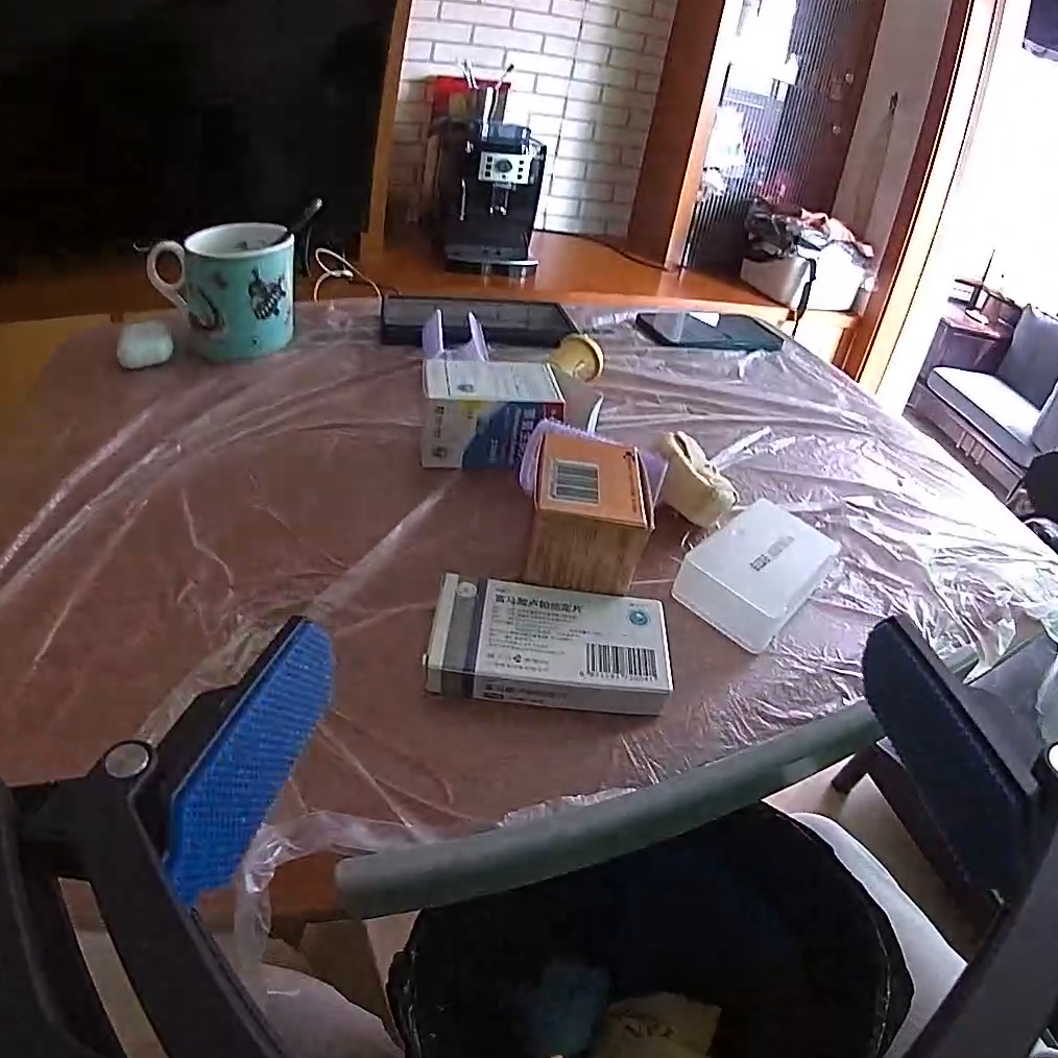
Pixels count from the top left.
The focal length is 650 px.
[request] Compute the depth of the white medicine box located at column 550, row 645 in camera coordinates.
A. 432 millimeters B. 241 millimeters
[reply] B. 241 millimeters
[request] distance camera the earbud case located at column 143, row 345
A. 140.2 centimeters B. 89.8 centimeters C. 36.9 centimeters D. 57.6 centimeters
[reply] C. 36.9 centimeters
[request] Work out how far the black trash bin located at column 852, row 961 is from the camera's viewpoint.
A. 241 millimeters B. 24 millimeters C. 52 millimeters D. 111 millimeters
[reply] A. 241 millimeters
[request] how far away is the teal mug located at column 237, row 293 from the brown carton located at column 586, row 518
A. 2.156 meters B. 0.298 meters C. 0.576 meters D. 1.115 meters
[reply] B. 0.298 meters
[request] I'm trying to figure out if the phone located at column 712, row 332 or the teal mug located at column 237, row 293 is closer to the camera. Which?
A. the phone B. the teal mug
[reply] B. the teal mug
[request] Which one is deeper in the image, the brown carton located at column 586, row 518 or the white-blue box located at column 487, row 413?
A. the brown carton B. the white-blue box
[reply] B. the white-blue box
